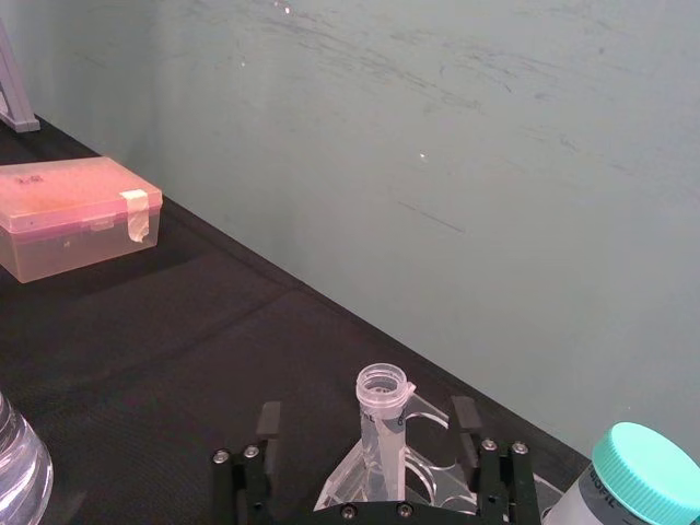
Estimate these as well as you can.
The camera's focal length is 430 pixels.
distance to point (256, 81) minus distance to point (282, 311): 0.429 m
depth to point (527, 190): 0.612 m
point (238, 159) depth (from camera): 0.873 m
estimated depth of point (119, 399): 0.250 m
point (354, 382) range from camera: 0.311 m
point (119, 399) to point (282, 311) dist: 0.140 m
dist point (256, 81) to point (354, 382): 0.659 m
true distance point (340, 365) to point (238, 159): 0.659 m
